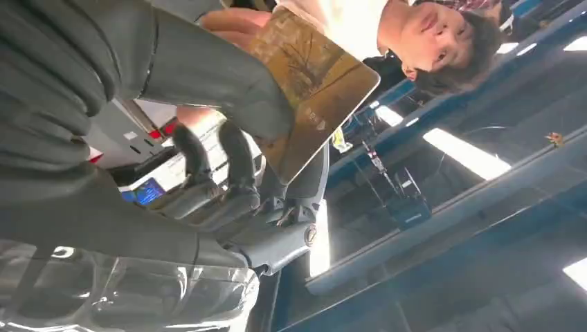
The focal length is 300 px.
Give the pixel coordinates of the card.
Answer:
(311, 90)

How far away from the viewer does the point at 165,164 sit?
118.8cm
